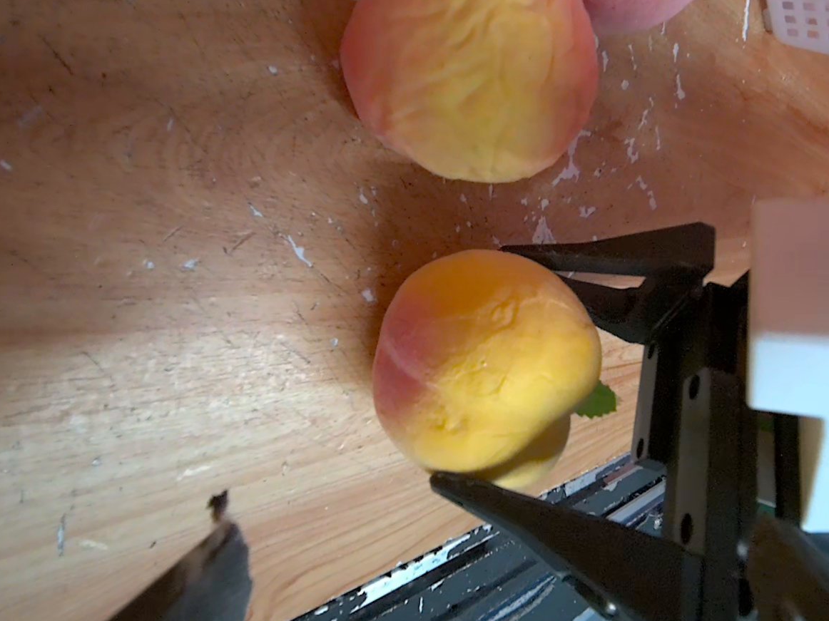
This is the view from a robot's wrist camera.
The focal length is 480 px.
Tell me the up/down offset of the yellow-orange peach @ (x=468, y=42) relative to the end effector's line of sight in the wrist image.
8.3 cm up
Tell me the sideways distance I'd have to cover to line up with the yellow-orange peach @ (x=468, y=42).
0.4 cm left
Q: how far are the fingertips from the leaf?
roughly 8.8 cm
Tell me the distance from the viewpoint to the yellow-orange peach @ (x=468, y=42).
roughly 11.8 cm
